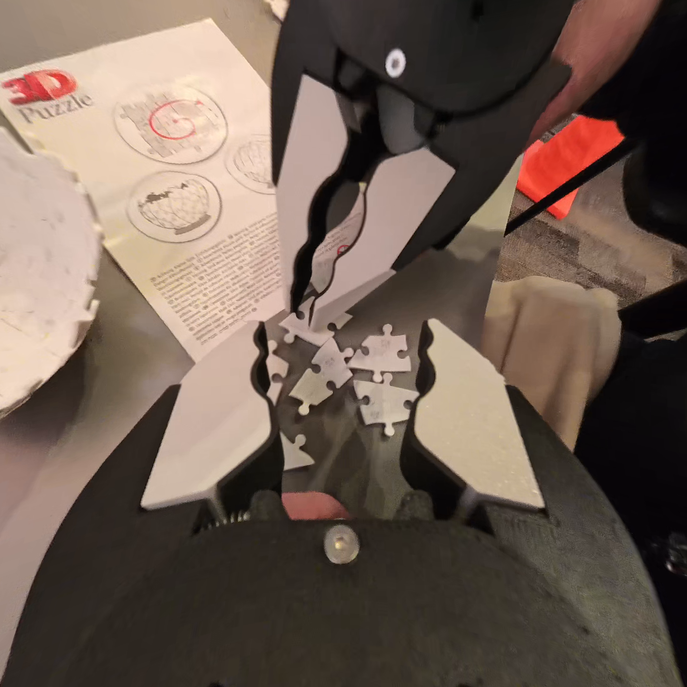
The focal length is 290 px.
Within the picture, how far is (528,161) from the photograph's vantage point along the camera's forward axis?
1198 mm

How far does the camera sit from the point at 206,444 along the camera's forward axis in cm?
7.0

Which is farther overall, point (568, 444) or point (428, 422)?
point (568, 444)

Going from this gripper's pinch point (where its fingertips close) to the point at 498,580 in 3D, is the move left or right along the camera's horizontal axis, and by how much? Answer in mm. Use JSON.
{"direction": "right", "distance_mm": 24}

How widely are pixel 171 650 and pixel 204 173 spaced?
0.705 ft

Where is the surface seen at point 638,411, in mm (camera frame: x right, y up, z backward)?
(170, -39, -166)

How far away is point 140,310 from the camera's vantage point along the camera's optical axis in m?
0.154

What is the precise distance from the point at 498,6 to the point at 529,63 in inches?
0.62

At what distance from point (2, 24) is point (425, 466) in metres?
0.338

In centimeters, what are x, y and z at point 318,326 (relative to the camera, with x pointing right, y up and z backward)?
(-1.4, 0.9, -16.4)

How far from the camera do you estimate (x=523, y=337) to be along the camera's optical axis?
22.2 cm

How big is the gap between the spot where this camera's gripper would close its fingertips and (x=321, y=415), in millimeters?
55

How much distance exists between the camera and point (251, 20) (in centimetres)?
21.9

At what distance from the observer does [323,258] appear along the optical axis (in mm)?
184

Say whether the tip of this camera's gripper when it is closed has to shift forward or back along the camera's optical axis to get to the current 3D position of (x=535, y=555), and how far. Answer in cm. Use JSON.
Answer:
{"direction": "back", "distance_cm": 9.2}

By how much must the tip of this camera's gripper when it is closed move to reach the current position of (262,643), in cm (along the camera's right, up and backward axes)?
(-1.1, -5.1, 10.4)

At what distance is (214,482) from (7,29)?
12.06 inches

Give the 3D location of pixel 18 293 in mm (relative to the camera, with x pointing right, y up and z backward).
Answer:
(-156, 24, -138)

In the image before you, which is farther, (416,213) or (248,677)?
(416,213)

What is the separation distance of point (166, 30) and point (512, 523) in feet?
1.085

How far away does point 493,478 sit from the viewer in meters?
0.063

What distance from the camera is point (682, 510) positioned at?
124 millimetres

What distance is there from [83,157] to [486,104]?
0.698 feet

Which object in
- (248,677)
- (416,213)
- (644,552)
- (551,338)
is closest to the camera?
(248,677)

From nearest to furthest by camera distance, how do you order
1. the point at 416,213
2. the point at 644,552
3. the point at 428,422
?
1. the point at 428,422
2. the point at 416,213
3. the point at 644,552

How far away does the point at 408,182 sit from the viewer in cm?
10.4

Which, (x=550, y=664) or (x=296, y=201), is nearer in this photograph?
(x=550, y=664)
